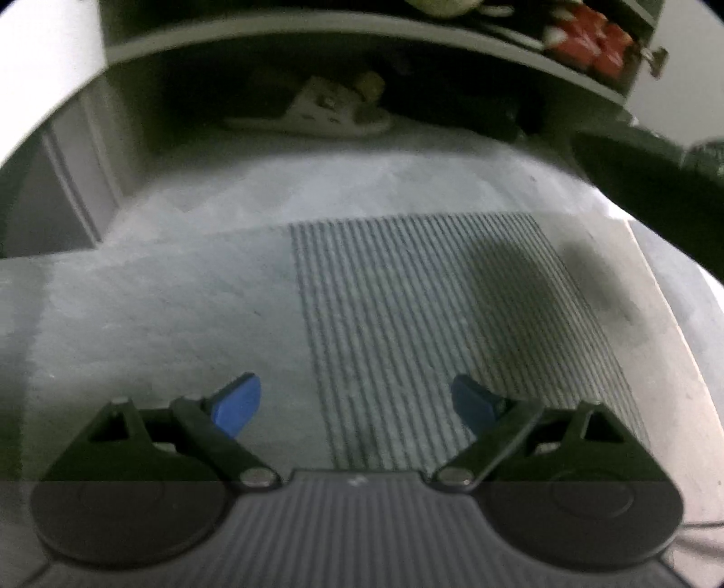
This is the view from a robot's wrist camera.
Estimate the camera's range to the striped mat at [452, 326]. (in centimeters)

27.5cm.

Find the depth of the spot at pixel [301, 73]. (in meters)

0.490m.

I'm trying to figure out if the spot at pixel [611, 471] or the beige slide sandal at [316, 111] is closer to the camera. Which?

The spot at pixel [611, 471].

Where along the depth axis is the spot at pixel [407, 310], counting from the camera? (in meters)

0.278m.

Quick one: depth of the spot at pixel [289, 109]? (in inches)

16.1in.

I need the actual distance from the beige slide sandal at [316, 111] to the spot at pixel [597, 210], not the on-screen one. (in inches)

18.3in.

